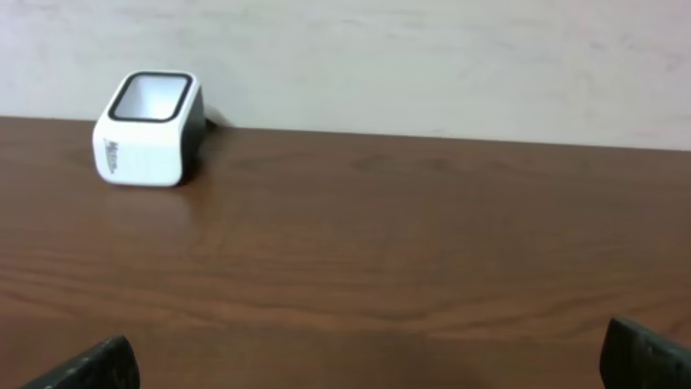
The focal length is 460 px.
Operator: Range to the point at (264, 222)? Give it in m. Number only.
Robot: 0.428
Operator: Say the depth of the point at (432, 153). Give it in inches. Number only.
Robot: 22.3
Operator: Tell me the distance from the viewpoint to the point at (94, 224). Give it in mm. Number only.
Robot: 416
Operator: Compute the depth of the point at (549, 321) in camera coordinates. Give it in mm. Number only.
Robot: 333
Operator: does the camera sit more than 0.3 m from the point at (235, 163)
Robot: Yes.
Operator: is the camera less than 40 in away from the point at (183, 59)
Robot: Yes.
